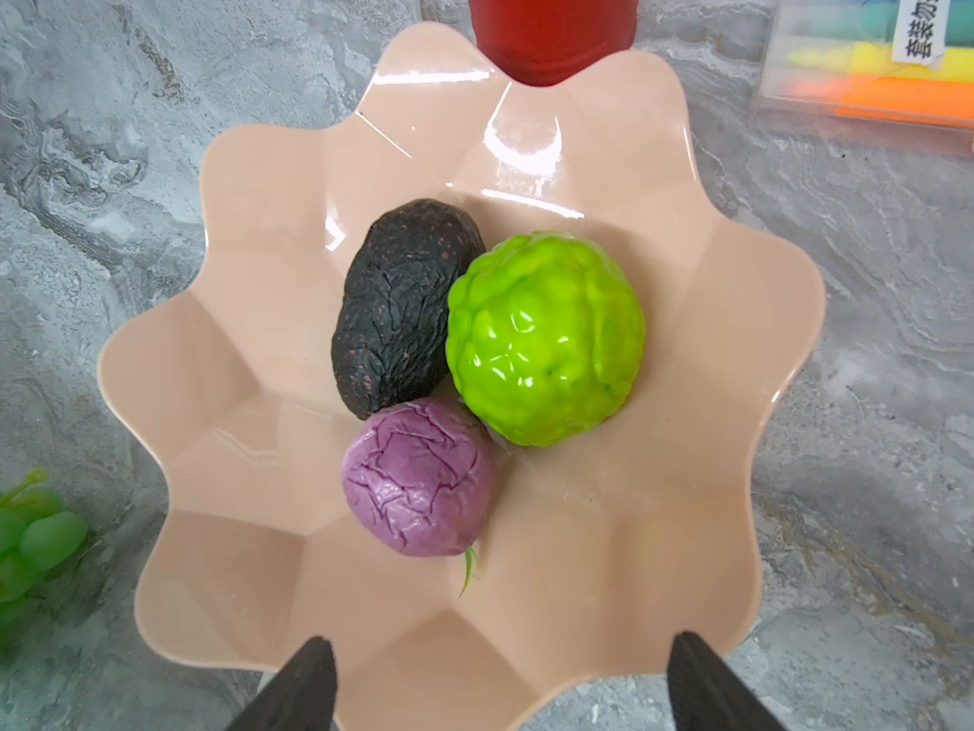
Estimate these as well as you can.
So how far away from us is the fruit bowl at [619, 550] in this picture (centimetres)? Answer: approximately 16.3 cm
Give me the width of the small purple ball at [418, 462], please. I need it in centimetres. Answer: approximately 5.4 cm
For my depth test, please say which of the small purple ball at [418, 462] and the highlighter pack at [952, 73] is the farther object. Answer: the highlighter pack
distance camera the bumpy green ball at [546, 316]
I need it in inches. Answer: approximately 5.4 in
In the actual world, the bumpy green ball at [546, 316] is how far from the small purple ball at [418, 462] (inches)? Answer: approximately 2.5 in
